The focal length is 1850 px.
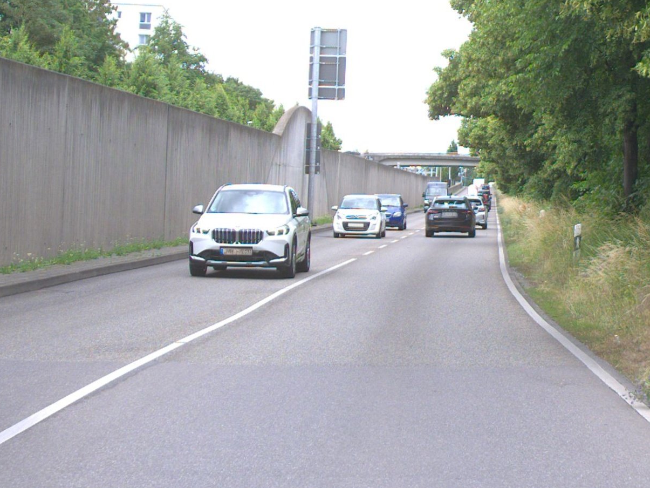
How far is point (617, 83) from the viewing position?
118 ft

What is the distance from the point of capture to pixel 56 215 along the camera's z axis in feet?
104

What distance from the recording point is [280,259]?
106 ft

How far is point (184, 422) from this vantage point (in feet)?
39.5

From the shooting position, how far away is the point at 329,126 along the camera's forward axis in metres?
74.0

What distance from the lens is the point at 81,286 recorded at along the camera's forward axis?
89.2 feet

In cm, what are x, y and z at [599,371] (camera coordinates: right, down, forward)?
(234, 108, 1572)

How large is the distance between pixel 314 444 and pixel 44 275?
54.0 ft

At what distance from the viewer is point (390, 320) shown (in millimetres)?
21597

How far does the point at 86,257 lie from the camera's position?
32.0 meters

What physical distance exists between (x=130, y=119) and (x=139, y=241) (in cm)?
257

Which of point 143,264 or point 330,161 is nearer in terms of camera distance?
point 143,264

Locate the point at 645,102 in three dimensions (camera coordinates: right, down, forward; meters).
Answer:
(6.13, -2.68, 35.07)

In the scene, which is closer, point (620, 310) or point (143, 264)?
point (620, 310)

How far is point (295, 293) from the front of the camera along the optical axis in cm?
2696

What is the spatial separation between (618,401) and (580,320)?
8.03 meters

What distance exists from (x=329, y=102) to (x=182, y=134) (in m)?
31.0

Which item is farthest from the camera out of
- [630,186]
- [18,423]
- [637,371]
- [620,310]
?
[630,186]

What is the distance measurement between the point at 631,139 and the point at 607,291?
47.5ft

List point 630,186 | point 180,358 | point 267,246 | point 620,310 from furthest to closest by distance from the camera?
point 630,186
point 267,246
point 620,310
point 180,358

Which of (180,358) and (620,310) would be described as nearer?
(180,358)

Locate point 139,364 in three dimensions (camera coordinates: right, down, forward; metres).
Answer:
(-1.59, 1.03, 15.98)

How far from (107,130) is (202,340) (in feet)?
55.6
